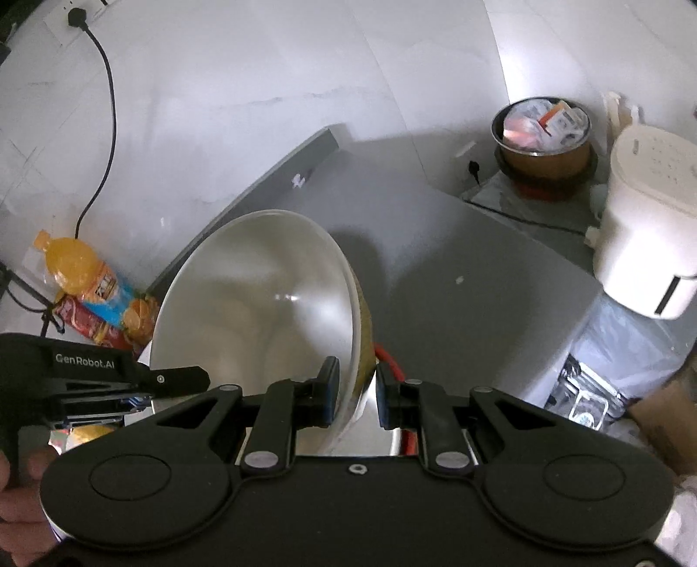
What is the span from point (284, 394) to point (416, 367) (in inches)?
8.38

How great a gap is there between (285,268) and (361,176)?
1.053 feet

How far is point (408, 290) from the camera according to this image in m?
0.32

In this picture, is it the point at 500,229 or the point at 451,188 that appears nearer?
the point at 500,229

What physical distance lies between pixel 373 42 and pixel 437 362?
59.2cm

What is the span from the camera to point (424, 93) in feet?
2.04

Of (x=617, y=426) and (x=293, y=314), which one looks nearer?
(x=293, y=314)

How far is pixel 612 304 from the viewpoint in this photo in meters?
0.42

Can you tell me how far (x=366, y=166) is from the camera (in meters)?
0.49

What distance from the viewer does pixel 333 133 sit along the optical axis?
22.54 inches

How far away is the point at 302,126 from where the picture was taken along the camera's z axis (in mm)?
537

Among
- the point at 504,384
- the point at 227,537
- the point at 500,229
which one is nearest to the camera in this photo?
the point at 227,537

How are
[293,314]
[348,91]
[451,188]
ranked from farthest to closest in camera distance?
1. [451,188]
2. [348,91]
3. [293,314]

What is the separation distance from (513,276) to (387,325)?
0.13 metres

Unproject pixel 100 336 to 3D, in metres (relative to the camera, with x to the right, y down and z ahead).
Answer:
(-0.464, 0.098, 0.433)

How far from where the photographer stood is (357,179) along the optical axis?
0.47 metres

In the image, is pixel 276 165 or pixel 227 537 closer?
pixel 227 537

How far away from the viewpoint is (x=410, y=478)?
5.0 cm

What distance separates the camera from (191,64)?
0.37 metres

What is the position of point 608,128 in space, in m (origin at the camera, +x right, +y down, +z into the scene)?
(0.511, -0.315, 0.449)

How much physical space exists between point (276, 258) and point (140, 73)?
0.45 meters

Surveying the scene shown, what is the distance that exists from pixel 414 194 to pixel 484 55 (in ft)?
1.97

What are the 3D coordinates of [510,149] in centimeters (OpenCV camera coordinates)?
(30.6, -26.8, 55.9)
